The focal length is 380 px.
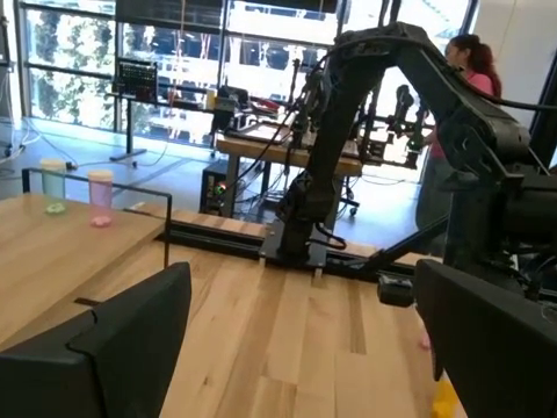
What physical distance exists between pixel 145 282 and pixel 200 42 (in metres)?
4.489

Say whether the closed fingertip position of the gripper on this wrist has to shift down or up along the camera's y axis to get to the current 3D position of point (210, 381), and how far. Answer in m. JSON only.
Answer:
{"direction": "down", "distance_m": 0.176}

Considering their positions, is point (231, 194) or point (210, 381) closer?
point (210, 381)

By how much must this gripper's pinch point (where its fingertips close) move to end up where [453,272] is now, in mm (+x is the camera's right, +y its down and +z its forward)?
(37, -4, -13)

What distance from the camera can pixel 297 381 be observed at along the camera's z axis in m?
0.444

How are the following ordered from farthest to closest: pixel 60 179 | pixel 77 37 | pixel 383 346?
pixel 77 37 → pixel 383 346 → pixel 60 179

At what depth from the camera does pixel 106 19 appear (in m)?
4.128

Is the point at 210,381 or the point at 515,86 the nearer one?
the point at 210,381

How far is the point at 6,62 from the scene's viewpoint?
3620mm

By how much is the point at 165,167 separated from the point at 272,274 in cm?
365.4

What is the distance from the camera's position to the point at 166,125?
4.389 m

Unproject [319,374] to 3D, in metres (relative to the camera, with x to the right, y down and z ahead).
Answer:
(0.050, 0.204, 0.461)

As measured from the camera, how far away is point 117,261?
36.2cm

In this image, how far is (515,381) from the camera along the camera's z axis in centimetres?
7.0

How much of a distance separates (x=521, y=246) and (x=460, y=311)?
1.058 feet

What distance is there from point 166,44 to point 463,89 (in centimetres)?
432.3

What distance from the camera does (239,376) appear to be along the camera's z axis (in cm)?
43.5

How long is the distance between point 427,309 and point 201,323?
0.463 m

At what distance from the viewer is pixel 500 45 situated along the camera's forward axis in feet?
12.025

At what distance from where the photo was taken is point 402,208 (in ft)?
12.679

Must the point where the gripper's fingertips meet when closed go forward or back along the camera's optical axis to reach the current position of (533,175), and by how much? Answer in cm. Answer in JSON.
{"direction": "forward", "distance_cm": 23.9}

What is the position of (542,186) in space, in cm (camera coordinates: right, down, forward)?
(23.2, -2.0, 33.4)

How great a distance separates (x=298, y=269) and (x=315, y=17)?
390.4 cm

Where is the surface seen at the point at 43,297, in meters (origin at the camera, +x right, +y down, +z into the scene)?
(-0.182, 0.069, 0.282)

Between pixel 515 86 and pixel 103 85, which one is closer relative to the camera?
pixel 515 86

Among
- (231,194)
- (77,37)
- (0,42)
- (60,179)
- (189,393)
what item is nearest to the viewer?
(189,393)

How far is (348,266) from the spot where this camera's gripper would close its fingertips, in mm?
634
